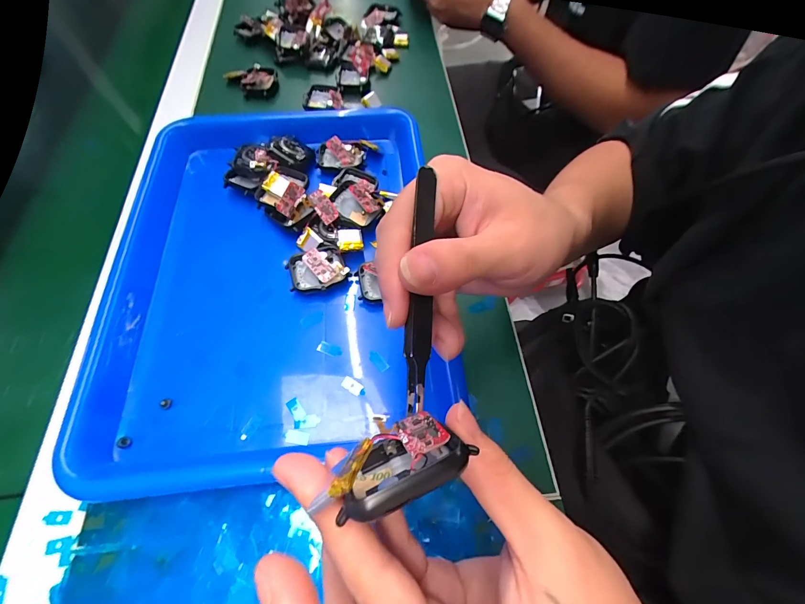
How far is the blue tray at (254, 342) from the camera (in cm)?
29.9
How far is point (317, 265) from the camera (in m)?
0.288
